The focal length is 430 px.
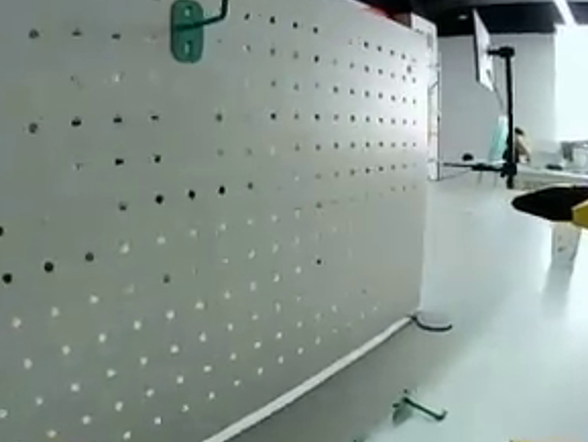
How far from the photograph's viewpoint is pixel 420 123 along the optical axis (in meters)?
0.505

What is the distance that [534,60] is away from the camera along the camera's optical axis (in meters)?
4.678

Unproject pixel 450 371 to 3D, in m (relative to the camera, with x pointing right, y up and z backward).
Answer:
(0.167, -0.158, -0.417)

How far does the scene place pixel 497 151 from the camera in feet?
6.931

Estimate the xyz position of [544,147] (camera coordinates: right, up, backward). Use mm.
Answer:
(2426, 752, -3650)

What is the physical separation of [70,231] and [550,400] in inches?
16.96

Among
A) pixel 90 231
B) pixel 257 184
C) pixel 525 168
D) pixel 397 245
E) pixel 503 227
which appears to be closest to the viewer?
pixel 90 231

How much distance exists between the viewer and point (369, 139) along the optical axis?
0.424 meters

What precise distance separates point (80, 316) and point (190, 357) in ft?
0.304

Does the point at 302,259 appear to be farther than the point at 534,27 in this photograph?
No

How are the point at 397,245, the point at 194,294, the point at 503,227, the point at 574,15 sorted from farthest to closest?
the point at 574,15, the point at 503,227, the point at 397,245, the point at 194,294

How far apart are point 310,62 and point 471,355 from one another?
35.7 cm

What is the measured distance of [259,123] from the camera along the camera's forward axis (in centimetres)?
31.5

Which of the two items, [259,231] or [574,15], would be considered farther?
[574,15]

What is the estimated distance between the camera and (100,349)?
24.0 cm

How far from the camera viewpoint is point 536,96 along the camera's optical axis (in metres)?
4.730

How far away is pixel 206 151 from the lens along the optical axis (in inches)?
11.17

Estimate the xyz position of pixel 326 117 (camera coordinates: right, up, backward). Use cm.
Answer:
(2.8, 9.1, -37.1)

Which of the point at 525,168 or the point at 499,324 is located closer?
the point at 499,324

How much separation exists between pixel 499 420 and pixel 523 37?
5.842 meters

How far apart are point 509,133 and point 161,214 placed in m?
2.224

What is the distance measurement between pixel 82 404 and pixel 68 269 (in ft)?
0.290

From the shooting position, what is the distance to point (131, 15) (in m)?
0.226
